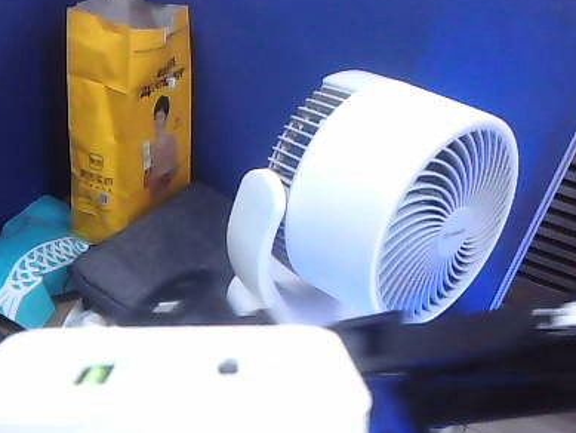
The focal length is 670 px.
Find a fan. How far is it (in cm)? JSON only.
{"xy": [375, 212], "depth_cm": 50.4}
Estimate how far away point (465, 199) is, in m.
0.569
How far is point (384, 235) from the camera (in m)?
0.508
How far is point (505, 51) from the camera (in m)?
0.702
